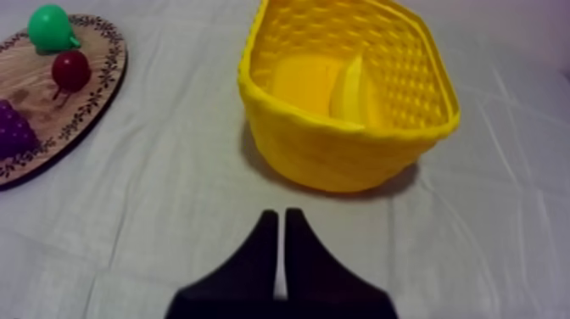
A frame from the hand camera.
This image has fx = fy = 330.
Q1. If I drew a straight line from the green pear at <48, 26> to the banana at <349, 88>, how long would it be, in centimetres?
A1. I get 40.1 cm.

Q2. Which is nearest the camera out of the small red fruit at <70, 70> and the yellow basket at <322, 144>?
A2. The closer one is the yellow basket.

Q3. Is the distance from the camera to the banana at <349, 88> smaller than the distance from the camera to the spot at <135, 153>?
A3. no

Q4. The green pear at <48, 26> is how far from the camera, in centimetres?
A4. Roughly 31.7 cm from the viewpoint.

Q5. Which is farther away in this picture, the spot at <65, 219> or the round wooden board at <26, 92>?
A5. The round wooden board at <26, 92> is more distant.

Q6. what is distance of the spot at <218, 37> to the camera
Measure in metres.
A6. It's 0.402 m away.

